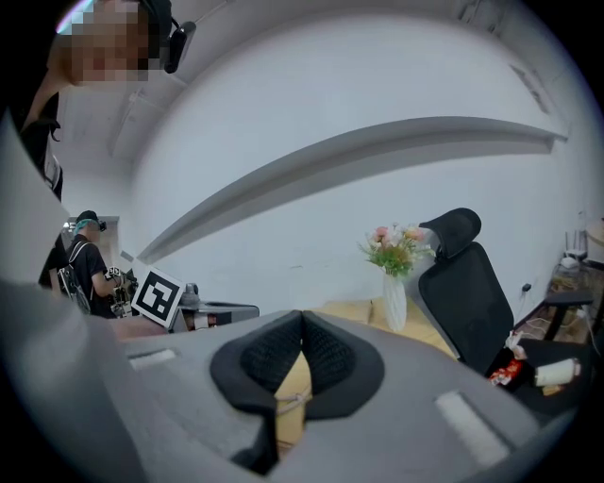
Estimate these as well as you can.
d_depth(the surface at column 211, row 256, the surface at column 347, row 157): 32.7 centimetres
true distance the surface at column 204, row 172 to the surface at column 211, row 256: 60.1 centimetres
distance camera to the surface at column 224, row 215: 90.0 centimetres
